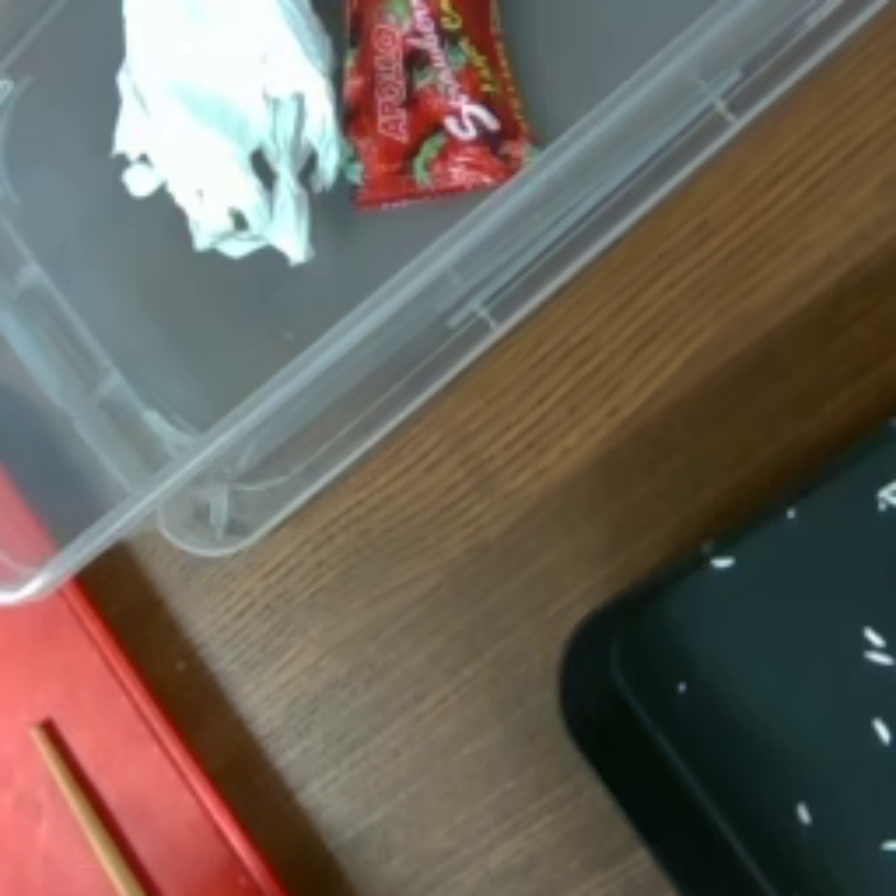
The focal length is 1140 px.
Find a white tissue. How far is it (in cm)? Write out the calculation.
Location: (225, 57)
Endpoints: (124, 70), (330, 70)
Span in pixels = 330 − 124 = 206 px
Actual span ≈ 6.1 cm
Depth = focal length × actual span / span in pixels = 1140 × 6.1 / 206 = 33.8 cm
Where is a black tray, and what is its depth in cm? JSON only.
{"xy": [722, 687], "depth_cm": 30.5}
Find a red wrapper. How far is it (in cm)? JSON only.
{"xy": [435, 113], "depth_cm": 31.1}
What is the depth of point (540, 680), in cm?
32.3
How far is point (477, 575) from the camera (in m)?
0.328
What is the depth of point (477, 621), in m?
0.328
